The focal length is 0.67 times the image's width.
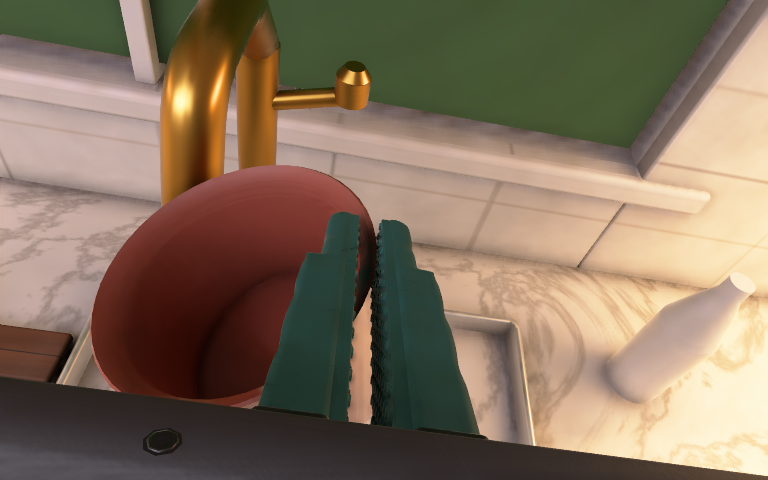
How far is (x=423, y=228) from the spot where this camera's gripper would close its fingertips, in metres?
0.561

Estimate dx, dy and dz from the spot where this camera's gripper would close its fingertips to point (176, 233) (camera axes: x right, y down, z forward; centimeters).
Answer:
(-8.7, -0.5, 3.1)

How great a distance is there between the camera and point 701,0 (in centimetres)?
53.8

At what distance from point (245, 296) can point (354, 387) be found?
0.105 metres

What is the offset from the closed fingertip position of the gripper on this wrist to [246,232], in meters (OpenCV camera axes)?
(-0.061, -0.006, 0.054)

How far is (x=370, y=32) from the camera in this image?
58.2 cm

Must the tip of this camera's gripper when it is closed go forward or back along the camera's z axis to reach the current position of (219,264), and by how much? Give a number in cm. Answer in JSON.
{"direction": "forward", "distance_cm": 5.8}

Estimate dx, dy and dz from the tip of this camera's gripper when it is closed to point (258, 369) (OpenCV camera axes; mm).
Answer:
(-55, 62, 50)

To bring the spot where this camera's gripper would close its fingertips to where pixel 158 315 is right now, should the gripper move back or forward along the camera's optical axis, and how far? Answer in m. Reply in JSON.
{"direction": "forward", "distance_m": 0.030}

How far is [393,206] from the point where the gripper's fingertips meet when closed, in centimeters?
52.9

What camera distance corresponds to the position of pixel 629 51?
583mm

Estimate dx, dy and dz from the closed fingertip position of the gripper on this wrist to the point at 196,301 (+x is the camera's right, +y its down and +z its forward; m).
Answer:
(-0.087, 0.029, 0.055)

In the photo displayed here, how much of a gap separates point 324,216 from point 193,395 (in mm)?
106

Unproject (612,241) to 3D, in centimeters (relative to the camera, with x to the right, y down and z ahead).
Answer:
(33.4, 0.2, 76.5)

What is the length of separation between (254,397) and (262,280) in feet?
0.421

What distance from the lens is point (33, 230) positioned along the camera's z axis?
2.256 feet

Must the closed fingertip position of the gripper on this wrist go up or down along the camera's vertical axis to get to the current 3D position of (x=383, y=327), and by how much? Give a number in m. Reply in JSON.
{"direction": "down", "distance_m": 0.020}

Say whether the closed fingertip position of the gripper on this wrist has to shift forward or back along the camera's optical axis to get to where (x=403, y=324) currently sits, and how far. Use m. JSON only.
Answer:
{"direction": "back", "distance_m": 0.080}

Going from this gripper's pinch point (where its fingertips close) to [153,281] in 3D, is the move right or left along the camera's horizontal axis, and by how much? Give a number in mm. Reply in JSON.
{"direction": "left", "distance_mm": 96}

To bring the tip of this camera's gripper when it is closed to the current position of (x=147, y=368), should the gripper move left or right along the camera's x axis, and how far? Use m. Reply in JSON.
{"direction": "left", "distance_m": 0.089}
